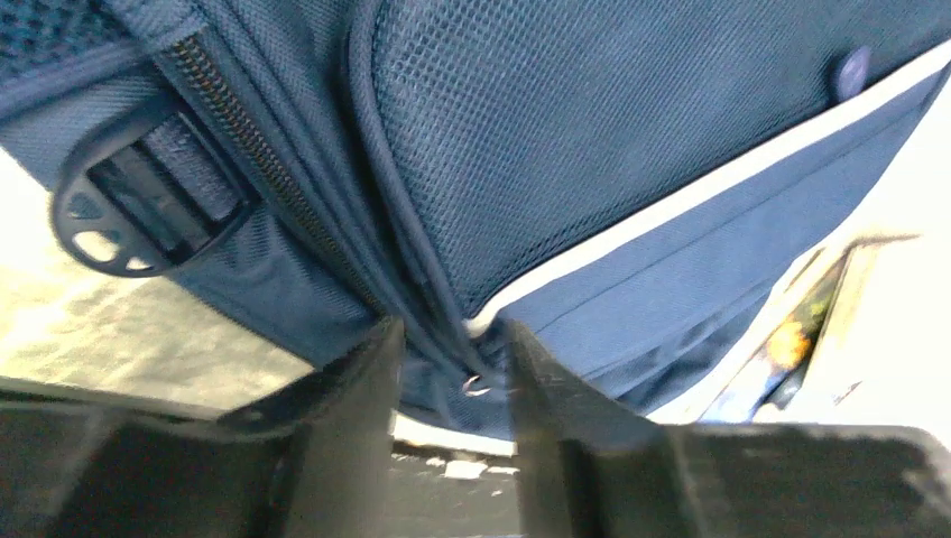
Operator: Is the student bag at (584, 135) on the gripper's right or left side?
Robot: right
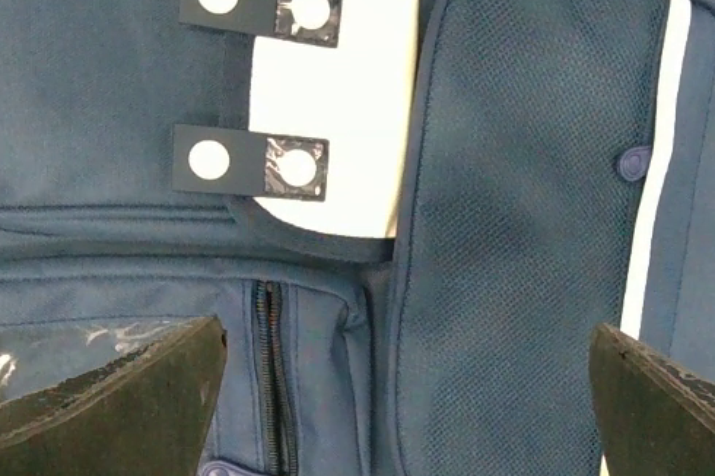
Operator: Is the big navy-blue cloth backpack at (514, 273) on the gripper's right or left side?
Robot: right
